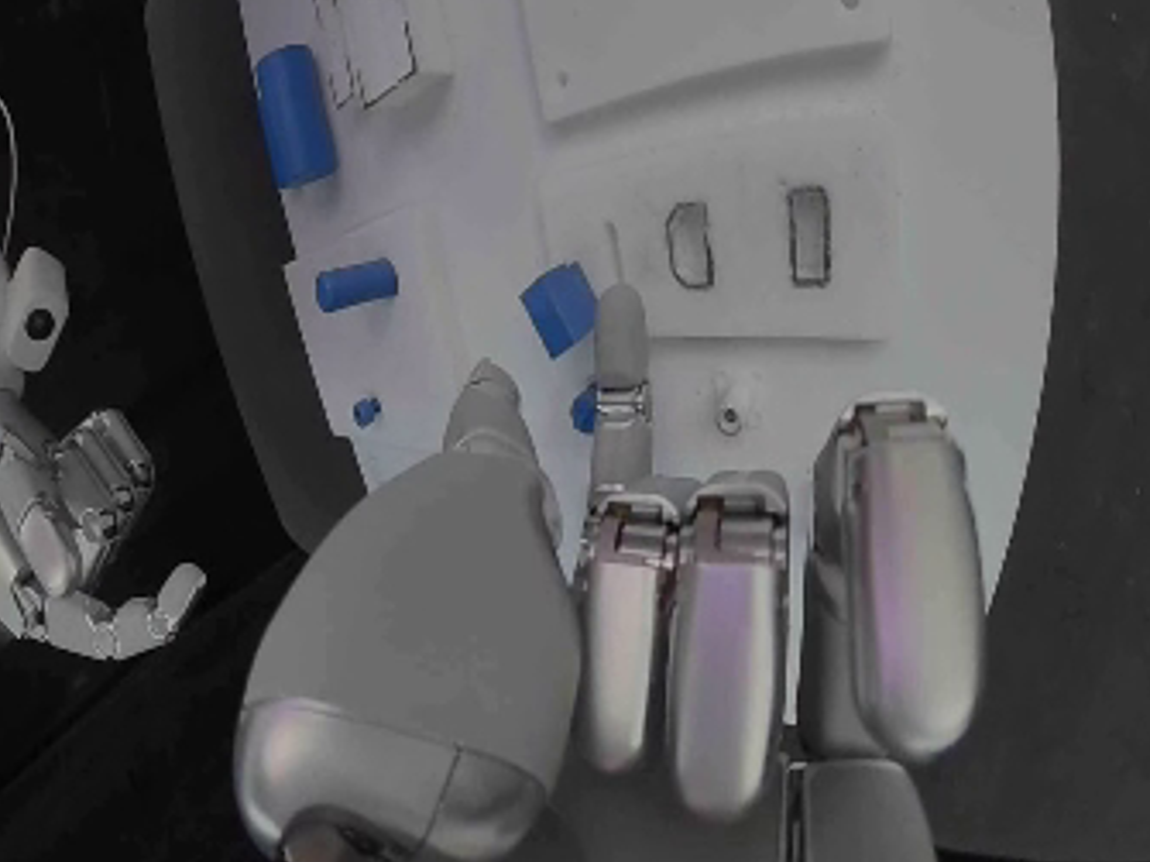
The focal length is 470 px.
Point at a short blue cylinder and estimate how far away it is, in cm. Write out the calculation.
Position in the image: (300, 139)
Endpoints: (278, 49), (309, 179)
Apparent size = √((309 − 278)² + (179 − 49)²) = 134 px
Real size ≈ 6.0 cm
Distance = focal length × real size ÷ apparent size = 470 × 6.0 ÷ 134 = 21.0 cm
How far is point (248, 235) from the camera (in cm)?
34.3
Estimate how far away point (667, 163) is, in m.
0.135
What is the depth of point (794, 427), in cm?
15.0
